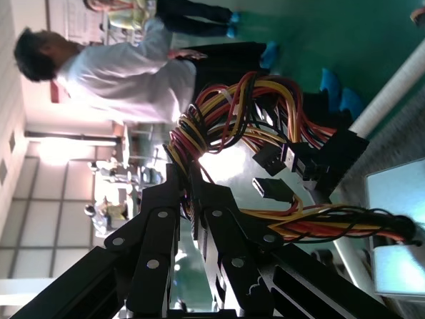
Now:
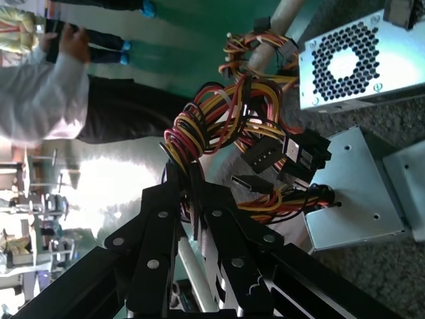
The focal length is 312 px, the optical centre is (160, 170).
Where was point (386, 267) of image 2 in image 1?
out of view
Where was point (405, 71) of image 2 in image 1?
out of view
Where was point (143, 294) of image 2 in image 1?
on the gripper
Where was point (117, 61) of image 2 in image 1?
[223, 34]
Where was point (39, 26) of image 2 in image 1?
[151, 2]
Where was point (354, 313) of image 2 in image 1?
on the gripper
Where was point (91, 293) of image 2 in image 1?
on the gripper
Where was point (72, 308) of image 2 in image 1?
on the gripper
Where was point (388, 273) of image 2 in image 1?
out of view
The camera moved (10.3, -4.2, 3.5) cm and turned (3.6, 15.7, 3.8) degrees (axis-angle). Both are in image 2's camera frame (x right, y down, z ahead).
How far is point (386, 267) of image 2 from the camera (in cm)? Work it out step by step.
Match in image 1: out of view, so can't triangulate
Depth ≈ 34.2 cm
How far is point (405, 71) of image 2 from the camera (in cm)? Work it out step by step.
Match in image 1: out of view, so can't triangulate
Depth ≈ 28.9 cm
